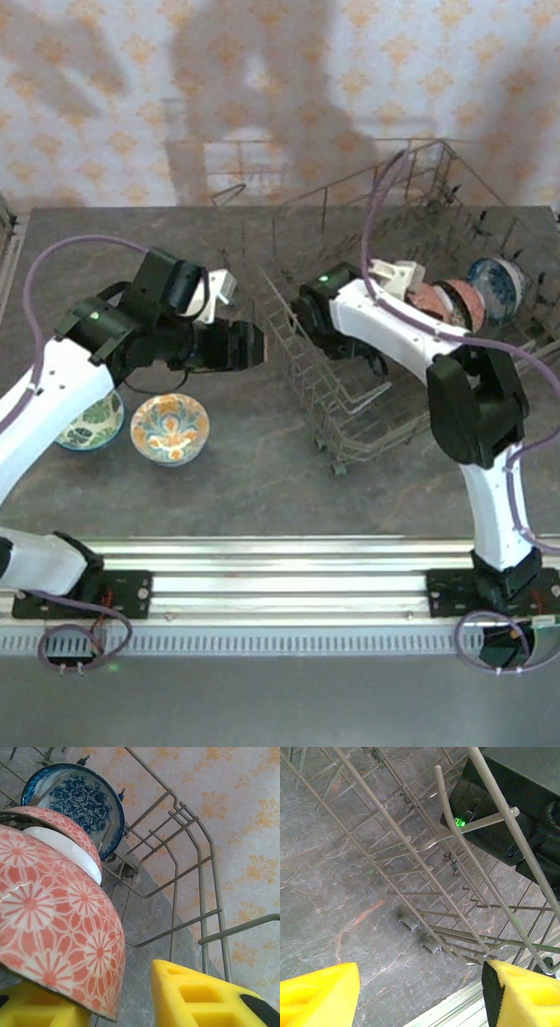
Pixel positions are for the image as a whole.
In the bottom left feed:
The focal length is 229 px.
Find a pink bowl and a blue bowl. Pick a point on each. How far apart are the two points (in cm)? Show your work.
Pink bowl: pixel (21, 898), depth ≈ 5.8 cm
Blue bowl: pixel (77, 797), depth ≈ 28.2 cm
Gap in the image plane ≈ 11.7 cm
Depth gap = 28.2 - 5.8 = 22.4 cm
Distance = √(gap in the image plane² + depth gap²) = √(11.7² + 22.4²) = 25.3 cm
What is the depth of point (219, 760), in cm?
38.6
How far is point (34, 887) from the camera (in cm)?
6.2
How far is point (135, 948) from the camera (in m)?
0.341
